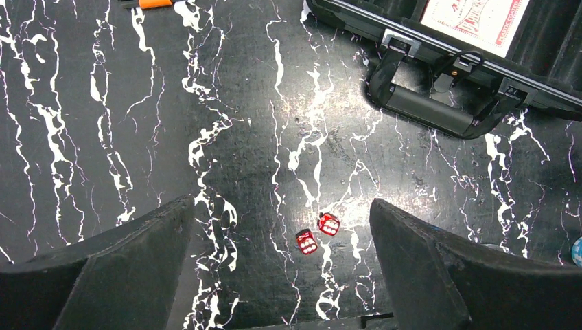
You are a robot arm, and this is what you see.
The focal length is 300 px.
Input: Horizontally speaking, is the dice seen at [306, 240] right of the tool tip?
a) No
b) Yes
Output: b
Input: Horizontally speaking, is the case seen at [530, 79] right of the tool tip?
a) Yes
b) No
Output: a
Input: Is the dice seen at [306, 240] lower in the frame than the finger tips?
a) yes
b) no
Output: a
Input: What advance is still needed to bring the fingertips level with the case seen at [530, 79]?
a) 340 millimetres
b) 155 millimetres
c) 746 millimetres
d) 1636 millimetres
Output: b
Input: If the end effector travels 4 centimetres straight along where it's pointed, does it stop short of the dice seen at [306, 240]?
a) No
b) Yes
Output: b
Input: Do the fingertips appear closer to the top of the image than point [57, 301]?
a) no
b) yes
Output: b
